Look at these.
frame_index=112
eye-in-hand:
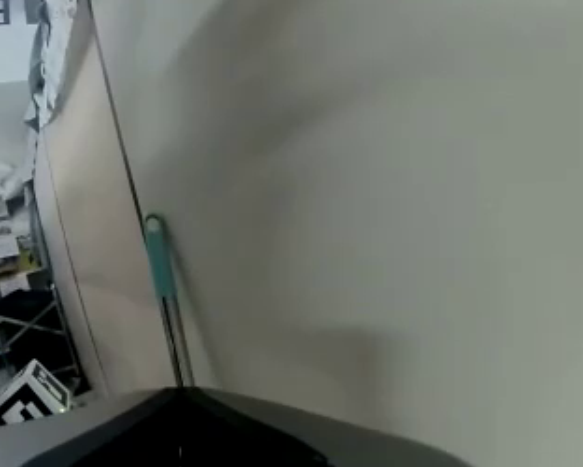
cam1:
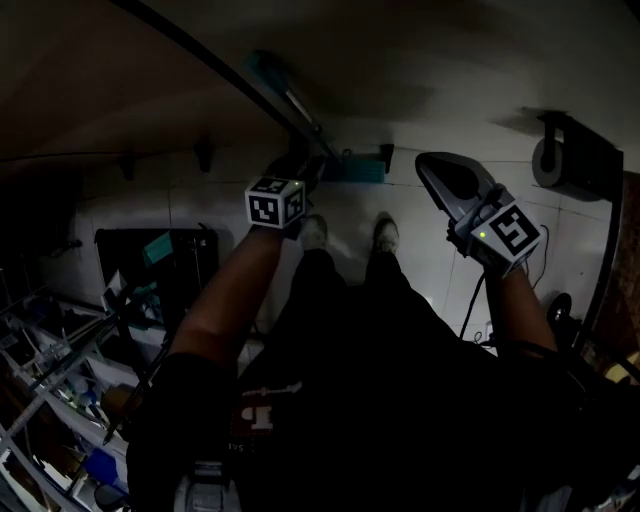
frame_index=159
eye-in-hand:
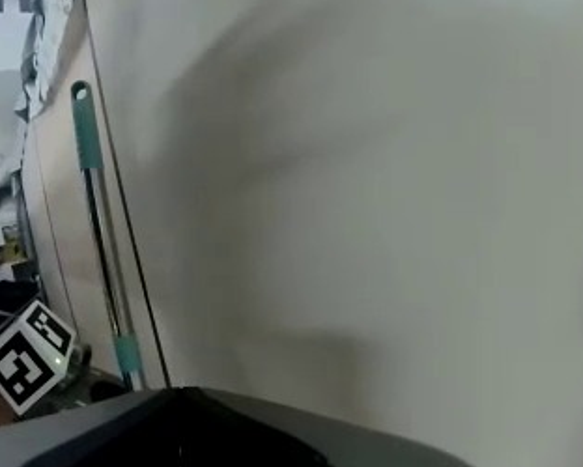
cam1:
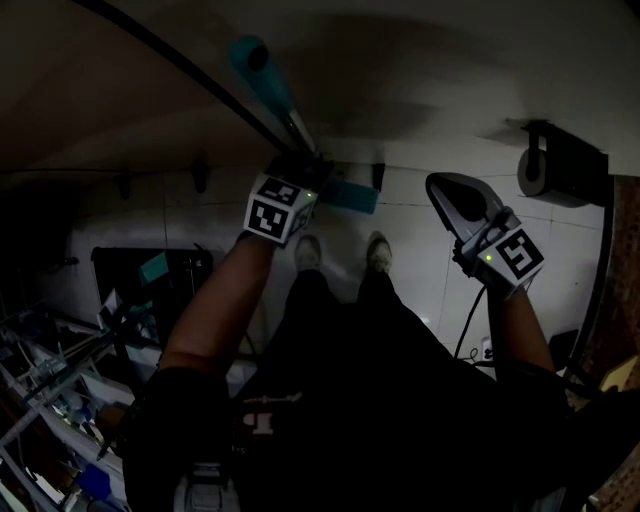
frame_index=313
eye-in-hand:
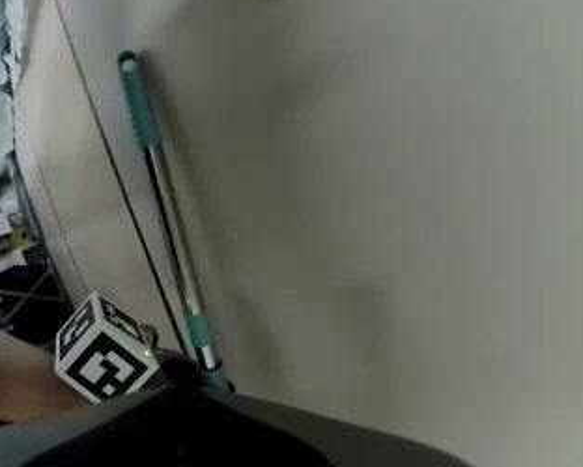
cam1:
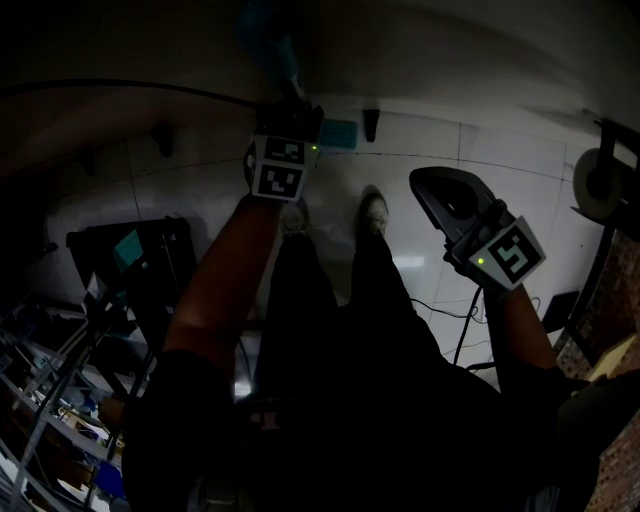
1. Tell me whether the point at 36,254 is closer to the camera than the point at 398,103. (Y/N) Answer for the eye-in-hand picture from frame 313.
N
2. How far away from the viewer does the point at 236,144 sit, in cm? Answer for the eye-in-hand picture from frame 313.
19
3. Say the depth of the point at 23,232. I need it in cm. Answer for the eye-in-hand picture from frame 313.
192
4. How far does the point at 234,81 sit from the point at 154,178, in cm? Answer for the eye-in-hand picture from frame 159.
15
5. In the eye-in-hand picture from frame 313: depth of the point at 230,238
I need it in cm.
24
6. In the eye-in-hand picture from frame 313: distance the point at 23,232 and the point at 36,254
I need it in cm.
27
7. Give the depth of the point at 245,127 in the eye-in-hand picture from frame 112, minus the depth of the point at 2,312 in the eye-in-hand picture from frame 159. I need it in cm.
-97
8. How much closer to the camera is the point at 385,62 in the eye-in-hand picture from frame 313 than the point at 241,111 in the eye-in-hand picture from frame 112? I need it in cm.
7
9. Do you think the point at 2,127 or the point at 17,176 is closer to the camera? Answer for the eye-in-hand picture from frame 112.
point at 2,127
